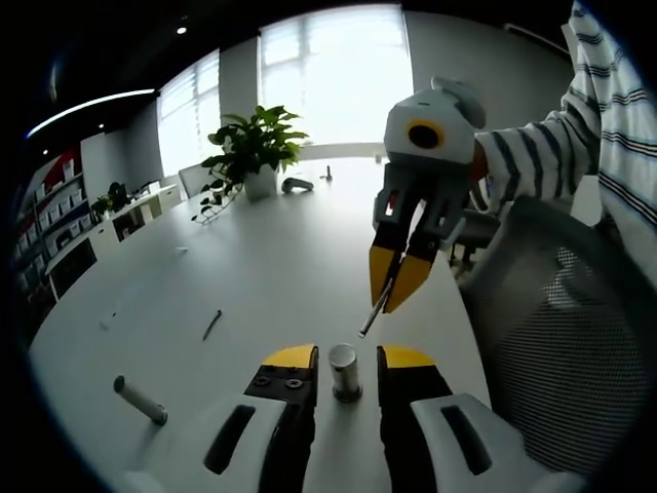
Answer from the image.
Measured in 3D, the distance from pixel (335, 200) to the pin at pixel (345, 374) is 573 millimeters.
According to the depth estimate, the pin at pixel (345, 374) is 134 millimeters from the camera.
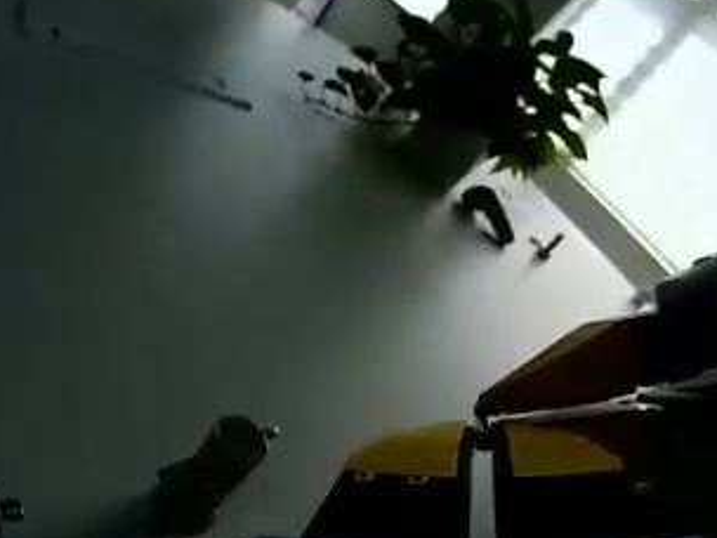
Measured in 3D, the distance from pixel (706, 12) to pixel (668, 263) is 1360 millimeters.
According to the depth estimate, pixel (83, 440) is 181 millimeters from the camera.
